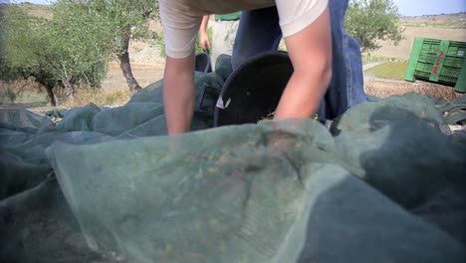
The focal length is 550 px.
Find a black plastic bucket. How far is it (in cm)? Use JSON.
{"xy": [253, 90], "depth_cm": 217.6}
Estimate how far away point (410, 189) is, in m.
1.318
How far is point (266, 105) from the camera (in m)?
2.241
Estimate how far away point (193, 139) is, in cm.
133.3
